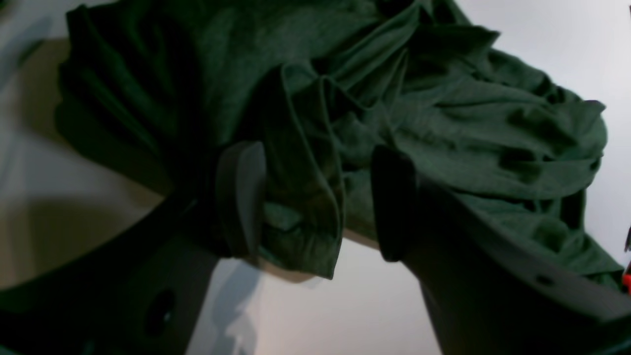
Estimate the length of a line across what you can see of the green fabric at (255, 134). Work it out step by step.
Physical size ~ 39.8 cm
Edges: (59, 129), (604, 145)
Size in pixels = sqrt((604 - 59)**2 + (145 - 129)**2) = 545 px
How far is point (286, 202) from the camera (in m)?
0.155
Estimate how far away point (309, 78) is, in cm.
13.3
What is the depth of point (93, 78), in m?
0.124
